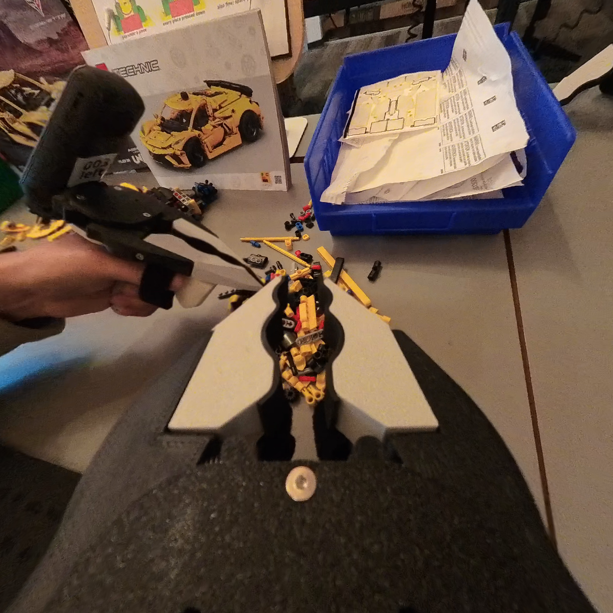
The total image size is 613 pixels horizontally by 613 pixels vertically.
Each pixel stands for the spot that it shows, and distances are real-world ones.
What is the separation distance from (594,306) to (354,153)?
0.293 metres

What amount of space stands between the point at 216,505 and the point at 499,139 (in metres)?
0.324

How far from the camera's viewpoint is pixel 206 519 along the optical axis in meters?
0.045

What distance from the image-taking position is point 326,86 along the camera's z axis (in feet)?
7.565

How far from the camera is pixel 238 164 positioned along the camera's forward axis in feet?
1.350

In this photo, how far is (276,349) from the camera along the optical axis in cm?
25.2

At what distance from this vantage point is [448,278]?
266 mm

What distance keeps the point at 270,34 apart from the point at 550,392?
47.5 cm

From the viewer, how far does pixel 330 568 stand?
0.040m

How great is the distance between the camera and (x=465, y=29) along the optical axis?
319 millimetres

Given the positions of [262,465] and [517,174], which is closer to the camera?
[262,465]

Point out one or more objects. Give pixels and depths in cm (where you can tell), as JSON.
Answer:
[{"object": "yellow car", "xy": [205, 116], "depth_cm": 37.2}, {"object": "blue bin", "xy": [431, 215], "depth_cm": 25.6}, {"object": "partly built model", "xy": [185, 195]}]

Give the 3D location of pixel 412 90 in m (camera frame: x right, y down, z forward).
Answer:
(0.145, -0.296, 0.354)

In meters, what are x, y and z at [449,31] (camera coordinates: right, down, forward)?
(1.286, -2.484, 2.320)

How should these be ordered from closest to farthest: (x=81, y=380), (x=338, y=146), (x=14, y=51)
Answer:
(x=81, y=380)
(x=338, y=146)
(x=14, y=51)

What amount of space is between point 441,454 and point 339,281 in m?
0.236

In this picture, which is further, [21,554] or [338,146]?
[338,146]

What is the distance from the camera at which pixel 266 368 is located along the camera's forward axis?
0.261ft
